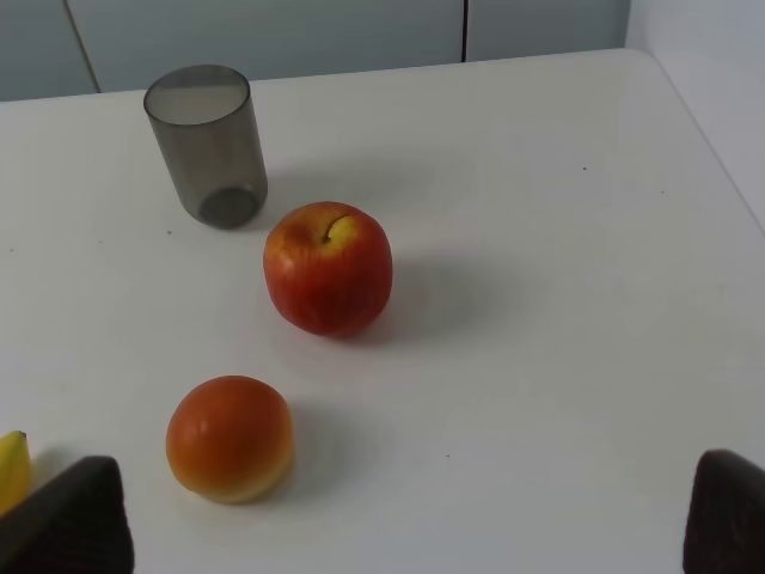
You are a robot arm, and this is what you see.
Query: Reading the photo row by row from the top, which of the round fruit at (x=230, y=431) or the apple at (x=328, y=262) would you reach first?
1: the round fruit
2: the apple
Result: 2
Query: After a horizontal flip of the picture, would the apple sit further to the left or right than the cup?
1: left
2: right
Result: 1
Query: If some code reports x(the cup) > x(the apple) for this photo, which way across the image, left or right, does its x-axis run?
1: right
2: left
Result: 2
